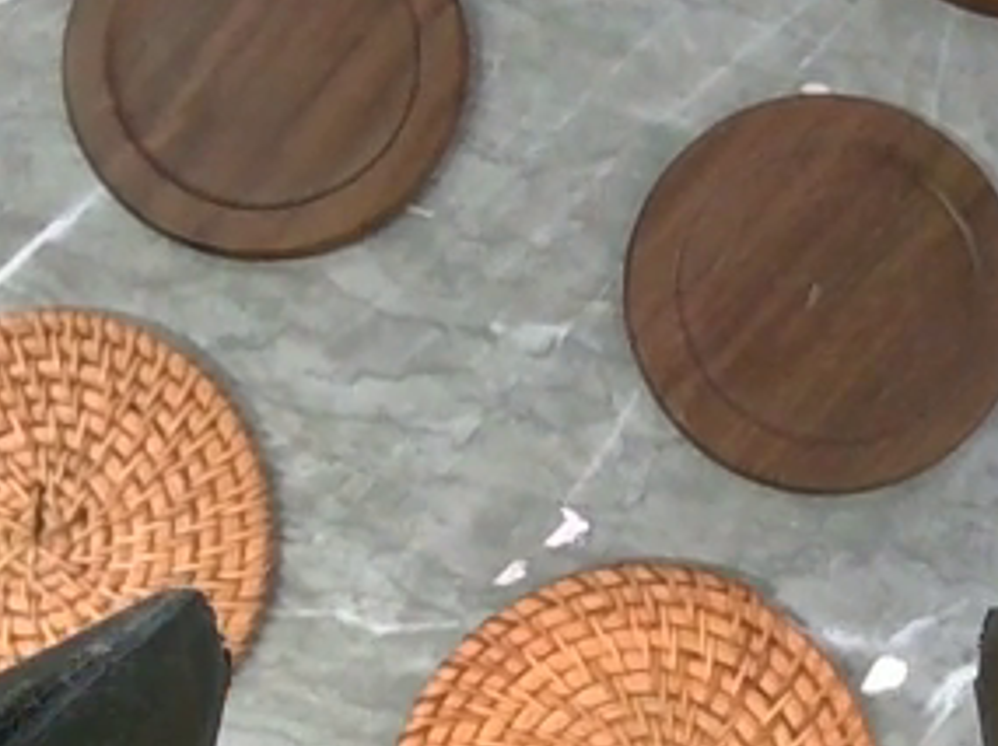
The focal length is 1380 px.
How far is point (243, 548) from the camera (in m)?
0.299
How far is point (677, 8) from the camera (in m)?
0.316
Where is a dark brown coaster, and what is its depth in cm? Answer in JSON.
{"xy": [267, 29], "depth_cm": 30.7}
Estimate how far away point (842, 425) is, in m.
0.305
